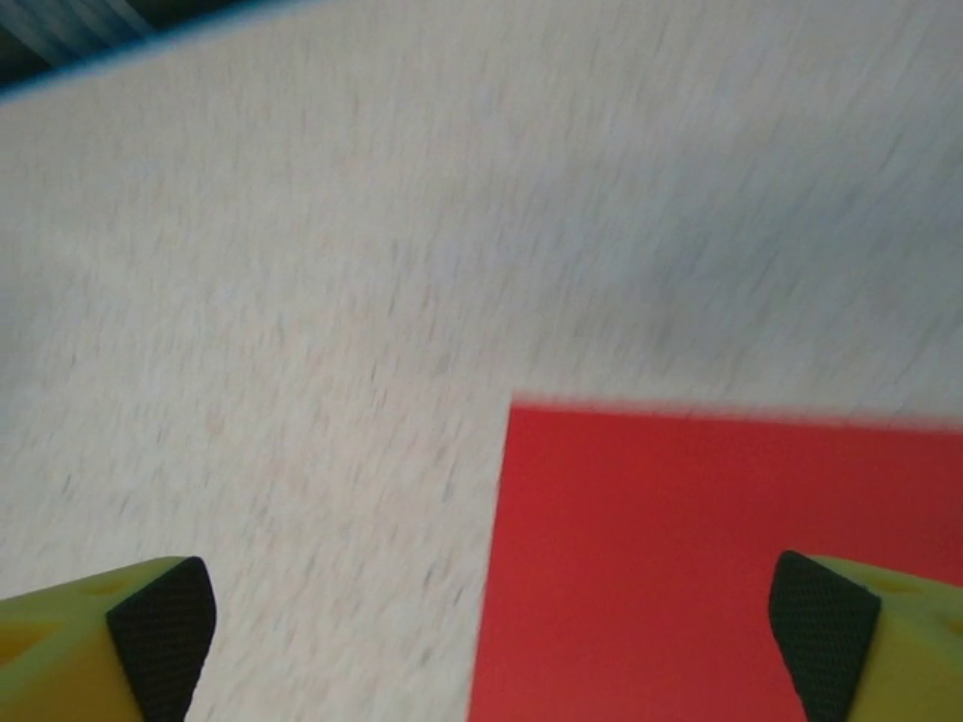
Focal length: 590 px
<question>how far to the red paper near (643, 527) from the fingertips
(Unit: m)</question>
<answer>around 0.15 metres</answer>
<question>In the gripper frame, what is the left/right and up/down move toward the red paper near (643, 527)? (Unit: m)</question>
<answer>right by 0.06 metres, down by 0.08 metres</answer>
